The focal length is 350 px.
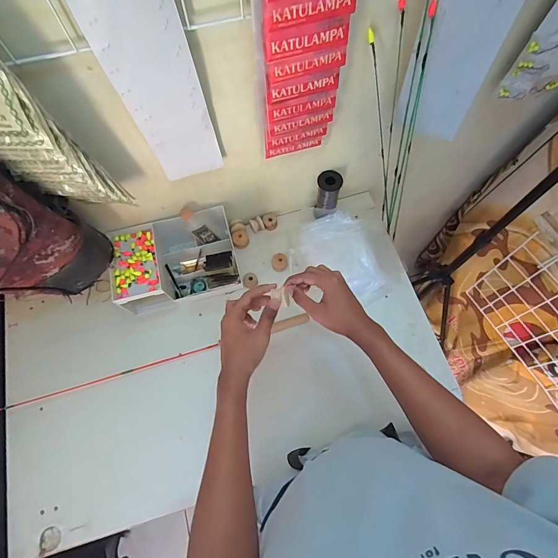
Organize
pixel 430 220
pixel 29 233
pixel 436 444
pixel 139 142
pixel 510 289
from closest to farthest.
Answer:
1. pixel 436 444
2. pixel 29 233
3. pixel 139 142
4. pixel 510 289
5. pixel 430 220

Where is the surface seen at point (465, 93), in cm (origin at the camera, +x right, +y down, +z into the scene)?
(25.7, -25.6, 47.6)

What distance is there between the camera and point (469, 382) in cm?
110.1

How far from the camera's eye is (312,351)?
60.3 cm

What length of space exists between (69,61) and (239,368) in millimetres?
402

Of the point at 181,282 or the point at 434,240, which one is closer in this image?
the point at 181,282

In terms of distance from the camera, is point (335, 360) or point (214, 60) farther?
point (335, 360)

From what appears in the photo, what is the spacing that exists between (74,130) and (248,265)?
0.385m

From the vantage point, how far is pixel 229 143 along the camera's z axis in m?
0.552

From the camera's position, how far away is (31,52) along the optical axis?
1.163 feet

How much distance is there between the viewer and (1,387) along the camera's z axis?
661 millimetres

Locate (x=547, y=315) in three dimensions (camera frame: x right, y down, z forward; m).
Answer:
(0.629, 0.086, 0.809)

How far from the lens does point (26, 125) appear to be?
13.75 inches

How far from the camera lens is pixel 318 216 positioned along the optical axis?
0.772 metres

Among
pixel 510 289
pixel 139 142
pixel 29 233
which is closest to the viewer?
pixel 29 233

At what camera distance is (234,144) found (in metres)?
0.554

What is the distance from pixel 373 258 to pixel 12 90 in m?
0.598

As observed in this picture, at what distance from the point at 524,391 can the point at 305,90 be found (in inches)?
37.49

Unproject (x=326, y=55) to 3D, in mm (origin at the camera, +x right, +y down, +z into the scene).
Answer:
(57, -268, 415)

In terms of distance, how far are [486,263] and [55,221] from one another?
1.028 metres

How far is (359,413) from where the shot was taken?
2.007 ft

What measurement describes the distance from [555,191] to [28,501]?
3.857 ft

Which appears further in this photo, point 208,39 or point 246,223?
point 246,223
